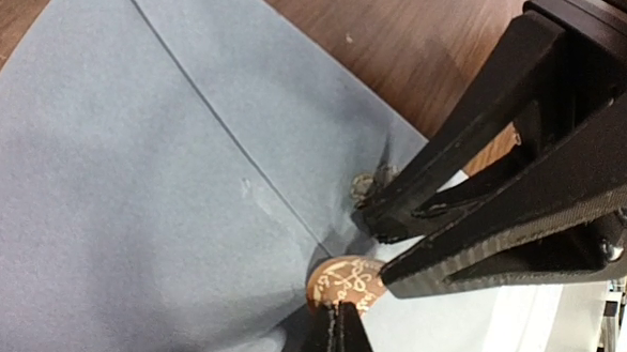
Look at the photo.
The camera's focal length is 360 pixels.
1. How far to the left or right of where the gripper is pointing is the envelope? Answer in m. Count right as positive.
-0.036
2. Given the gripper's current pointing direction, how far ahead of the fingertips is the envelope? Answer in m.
0.005
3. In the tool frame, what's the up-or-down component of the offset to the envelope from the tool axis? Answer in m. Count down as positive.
-0.052
